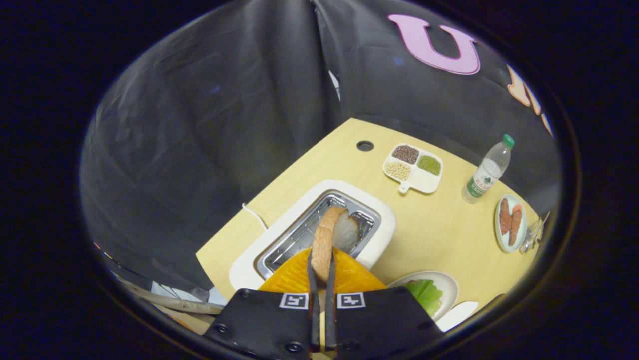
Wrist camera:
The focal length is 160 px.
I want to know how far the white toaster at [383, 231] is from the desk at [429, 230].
approximately 23.0 cm
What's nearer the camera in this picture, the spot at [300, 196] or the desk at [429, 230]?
the desk at [429, 230]
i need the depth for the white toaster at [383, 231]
approximately 15.9 cm
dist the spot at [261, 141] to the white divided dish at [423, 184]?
approximately 59.6 cm
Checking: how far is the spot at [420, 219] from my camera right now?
approximately 32.1 cm
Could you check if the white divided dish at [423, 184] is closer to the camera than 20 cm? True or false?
false
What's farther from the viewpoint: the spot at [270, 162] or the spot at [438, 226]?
the spot at [270, 162]
